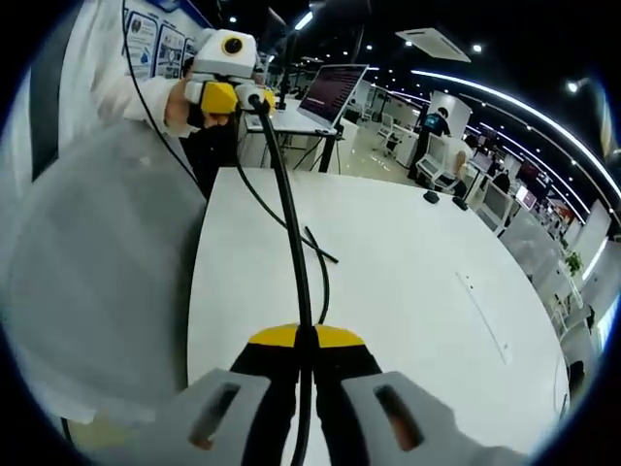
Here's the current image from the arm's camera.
Operator: Depth comparison between the spot at <373, 202> and the spot at <251, 263>: which is farther? Format: JSON
Robot: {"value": "spot at <373, 202>"}
Operator: Q: distance between the spot at <477, 166> and the spot at <373, 308> in centimeters? Format: JSON
Robot: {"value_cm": 348.9}
Operator: How far does the spot at <477, 166> lie from the point of view of this shot in centimeters? Format: JSON
Robot: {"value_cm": 230.7}
Operator: I'm wondering how far the spot at <251, 263> is from the spot at <406, 90>. Use centimeters. Format: JSON
Robot: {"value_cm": 668.5}
Operator: Pick the farther one: the spot at <373, 308> or the spot at <364, 68>. Format: JSON
Robot: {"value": "spot at <364, 68>"}
Operator: Distance, the spot at <364, 68> to the spot at <373, 202> in centimeters? Format: JSON
Robot: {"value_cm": 42.0}
Operator: Give me the range from the camera to the spot at <372, 340>. Use centimeters. Format: JSON
Robot: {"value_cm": 26.1}
Operator: What's the distance from my viewpoint to the spot at <406, 90> in centimeters? Format: JSON
Robot: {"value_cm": 446.9}
